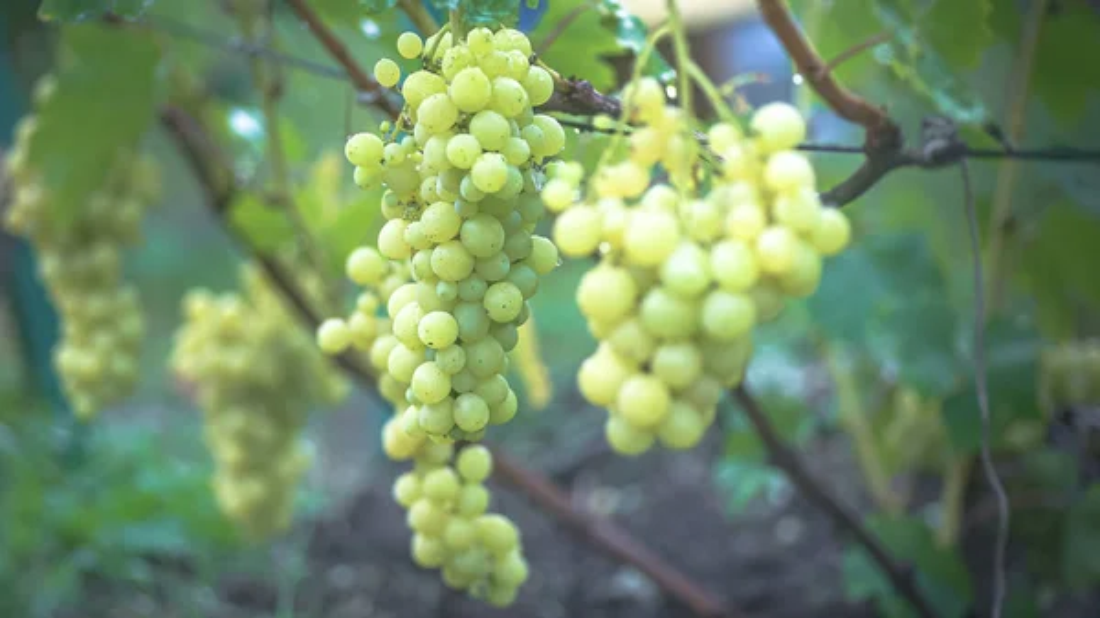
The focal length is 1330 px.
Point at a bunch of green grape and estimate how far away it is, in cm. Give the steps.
Location: (455, 275)
Edge pixels: (444, 578), (461, 39)
Size in pixels = sqrt((461 - 444)^2 + (578 - 39)^2) = 539 px
Real size: about 19.9 cm
Depth = focal length * real size / size in pixels = 1330 * 19.9 / 539 = 49.1 cm
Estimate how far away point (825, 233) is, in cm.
45.3
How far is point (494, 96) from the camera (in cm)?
48.0
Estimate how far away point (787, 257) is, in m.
0.44
